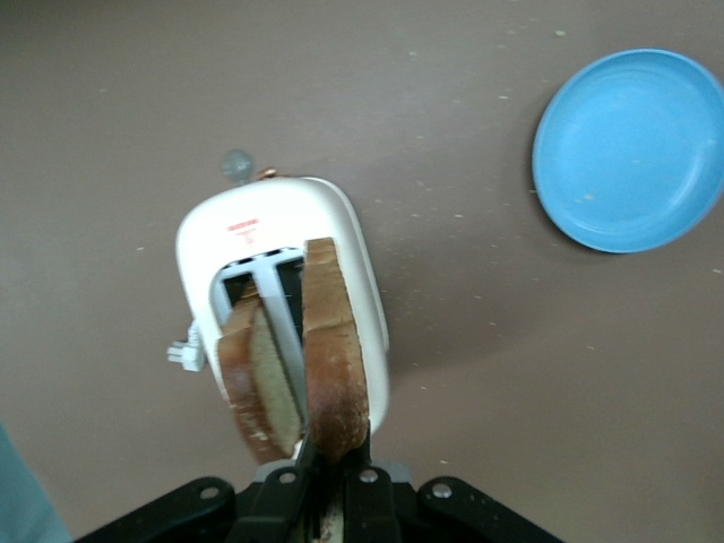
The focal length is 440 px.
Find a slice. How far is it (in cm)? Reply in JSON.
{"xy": [337, 404], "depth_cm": 12.8}
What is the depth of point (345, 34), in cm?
43.6
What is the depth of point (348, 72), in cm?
44.2
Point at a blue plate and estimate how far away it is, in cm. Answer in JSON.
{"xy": [629, 144], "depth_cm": 44.9}
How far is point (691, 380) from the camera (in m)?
0.507
